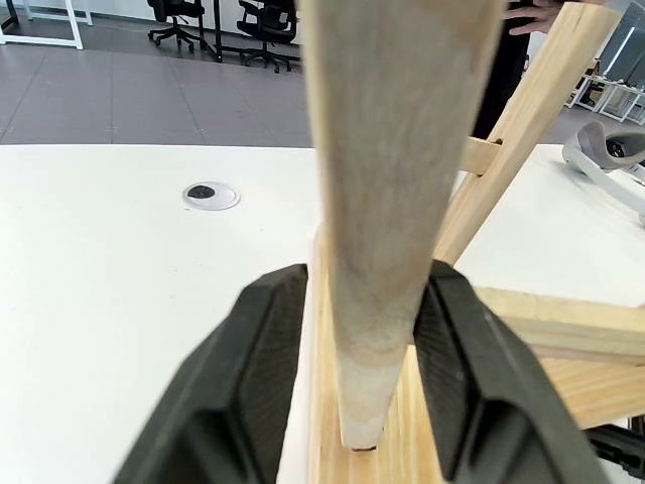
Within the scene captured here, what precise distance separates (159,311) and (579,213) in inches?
24.28

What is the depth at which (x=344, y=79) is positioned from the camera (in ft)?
0.14

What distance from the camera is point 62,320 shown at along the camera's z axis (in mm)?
194

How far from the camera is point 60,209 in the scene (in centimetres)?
25.8

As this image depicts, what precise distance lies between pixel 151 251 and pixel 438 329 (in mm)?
254

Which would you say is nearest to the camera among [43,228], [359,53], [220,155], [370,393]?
[359,53]

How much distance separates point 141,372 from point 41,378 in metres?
0.05

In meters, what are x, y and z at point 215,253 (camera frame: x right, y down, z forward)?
(-0.109, -0.004, 0.263)

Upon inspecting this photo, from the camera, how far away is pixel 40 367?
0.17 meters

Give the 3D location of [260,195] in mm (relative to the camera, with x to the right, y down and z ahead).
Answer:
(-90, -70, 339)

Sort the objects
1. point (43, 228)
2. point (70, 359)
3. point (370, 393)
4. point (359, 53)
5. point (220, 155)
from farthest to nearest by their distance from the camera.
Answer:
point (220, 155) > point (43, 228) > point (70, 359) > point (370, 393) > point (359, 53)

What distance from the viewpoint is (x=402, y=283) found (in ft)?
0.23

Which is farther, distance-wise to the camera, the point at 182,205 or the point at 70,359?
the point at 182,205

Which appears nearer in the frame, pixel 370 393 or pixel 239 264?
pixel 370 393

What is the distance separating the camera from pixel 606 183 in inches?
22.92

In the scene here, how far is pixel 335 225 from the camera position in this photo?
6.3cm

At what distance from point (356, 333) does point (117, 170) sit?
34.2 centimetres

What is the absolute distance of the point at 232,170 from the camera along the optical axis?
14.09 inches

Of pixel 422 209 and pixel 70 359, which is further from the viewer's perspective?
pixel 70 359

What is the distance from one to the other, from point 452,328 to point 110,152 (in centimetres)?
40.0

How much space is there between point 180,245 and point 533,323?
10.20 inches

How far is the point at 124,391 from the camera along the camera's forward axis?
0.17 metres

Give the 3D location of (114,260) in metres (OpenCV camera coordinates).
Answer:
(-0.174, 0.002, 0.234)
